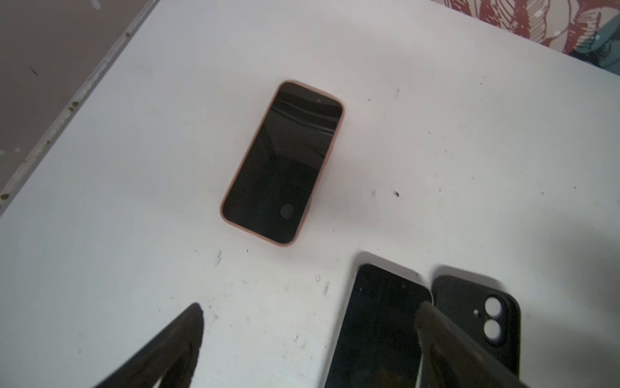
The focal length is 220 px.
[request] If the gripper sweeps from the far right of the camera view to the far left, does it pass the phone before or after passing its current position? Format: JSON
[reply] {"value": "before"}
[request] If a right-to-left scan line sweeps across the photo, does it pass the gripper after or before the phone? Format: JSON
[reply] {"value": "after"}
